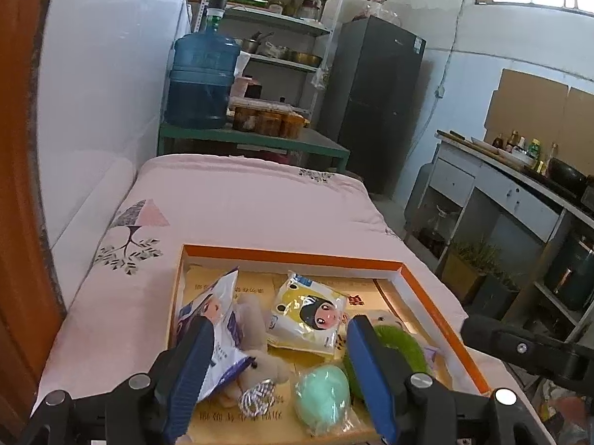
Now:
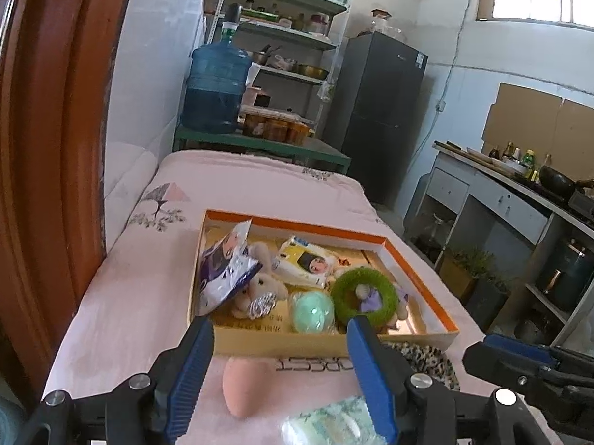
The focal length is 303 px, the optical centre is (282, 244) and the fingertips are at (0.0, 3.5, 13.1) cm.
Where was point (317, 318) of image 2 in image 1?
[328, 410]
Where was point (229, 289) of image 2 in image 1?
[213, 384]
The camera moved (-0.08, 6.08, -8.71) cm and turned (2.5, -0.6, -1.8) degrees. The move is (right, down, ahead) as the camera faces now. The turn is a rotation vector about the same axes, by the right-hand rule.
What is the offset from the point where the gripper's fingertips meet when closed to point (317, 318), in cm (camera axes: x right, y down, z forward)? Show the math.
In image 1: (328, 410)
Lens distortion: too large to triangulate
Depth ≈ 27.5 cm
Right of the camera ≈ 3.2 cm
Down from the camera ≈ 6.9 cm
Offset = (right, down, depth) - fingertips = (3.2, 6.9, 27.5) - (0.0, 3.5, 13.1) = (3.2, 3.4, 14.4) cm
Would the fingertips close on that exact spot? no
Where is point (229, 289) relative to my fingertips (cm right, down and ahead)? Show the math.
In image 1: (213, 384)
Lens distortion: too large to triangulate
Depth ≈ 26.5 cm
Right of the camera ≈ -4.8 cm
Down from the camera ≈ 4.0 cm
Offset = (right, down, depth) - fingertips = (-4.8, 4.0, 26.5) - (0.0, 3.5, 13.1) = (-4.8, 0.5, 13.4) cm
Would the fingertips close on that exact spot? no
